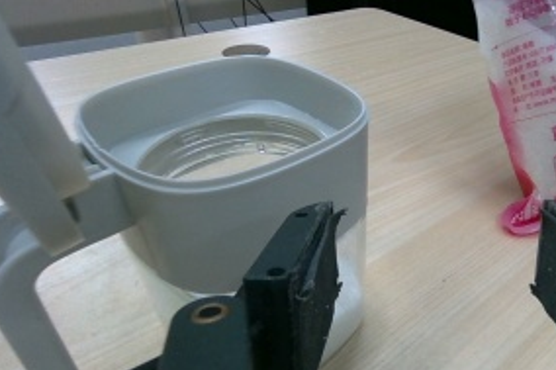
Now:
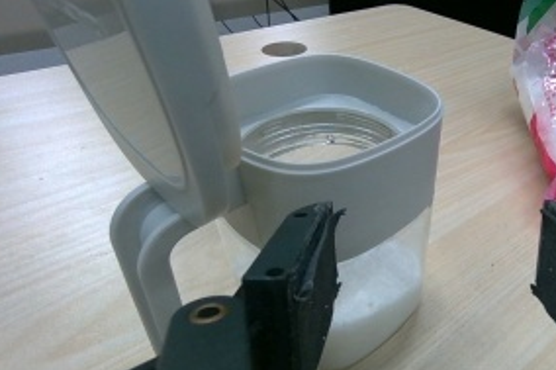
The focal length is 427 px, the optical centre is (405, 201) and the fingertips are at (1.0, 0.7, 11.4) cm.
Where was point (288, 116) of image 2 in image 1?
[210, 124]
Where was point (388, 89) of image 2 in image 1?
[314, 93]
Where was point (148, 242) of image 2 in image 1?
[0, 271]
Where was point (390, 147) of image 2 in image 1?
[310, 155]
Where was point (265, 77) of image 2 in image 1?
[183, 80]
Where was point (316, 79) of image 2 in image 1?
[241, 83]
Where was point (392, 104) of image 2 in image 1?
[319, 110]
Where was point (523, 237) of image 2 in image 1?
[478, 251]
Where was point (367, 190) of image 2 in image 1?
[289, 201]
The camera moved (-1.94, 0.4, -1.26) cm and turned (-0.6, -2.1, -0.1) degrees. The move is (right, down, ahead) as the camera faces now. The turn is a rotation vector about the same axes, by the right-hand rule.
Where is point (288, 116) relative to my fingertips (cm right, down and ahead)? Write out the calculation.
In image 1: (210, 124)
Lens distortion: small
With the camera's turn undone = (210, 124) rotated by (0.6, 2.1, 0.1) degrees = (228, 120)
Disparity in x = 228 - 288 = -60 px
Pixels from centre = 228 - 405 = -177 px
Depth = (focal length * move right - pixels from centre * move ahead) / disparity = (427 * (-1.94) - (-177) * (-1.26)) / (-60) = (-828.38 - 223.02) / (-60) = -1051.4 / (-60) = 17.5 cm
Right of the camera = (x - centre x) * depth / focal length = (288 - 405) * 17.5 / 427 = -4.8 cm
Down from the camera = (y - centre y) * depth / focal length = (116 - 201) * 17.5 / 427 = -3.5 cm
Offset = (right, down, depth) - fingertips = (-4.8, -3.5, 17.5) - (1.0, 0.7, 11.4) = (-5.8, -4.2, 6.1) cm
Between the fingers? no
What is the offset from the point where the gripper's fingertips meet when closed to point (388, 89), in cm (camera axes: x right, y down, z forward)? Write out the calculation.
In image 1: (314, 93)
Lens distortion: small
With the camera's turn undone = (314, 93) rotated by (0.6, 2.1, 0.1) degrees = (330, 89)
Disparity in x = 330 - 388 = -58 px
Pixels from centre = 330 - 405 = -75 px
Depth = (focal length * move right - pixels from centre * move ahead) / disparity = (427 * (-1.94) - (-75) * (-1.26)) / (-58) = (-828.38 - 94.5) / (-58) = -922.88 / (-58) = 15.9 cm
Right of the camera = (x - centre x) * depth / focal length = (388 - 405) * 15.9 / 427 = -0.6 cm
Down from the camera = (y - centre y) * depth / focal length = (89 - 201) * 15.9 / 427 = -4.2 cm
Offset = (right, down, depth) - fingertips = (-0.6, -4.2, 15.9) - (1.0, 0.7, 11.4) = (-1.6, -4.9, 4.5) cm
Between the fingers? no
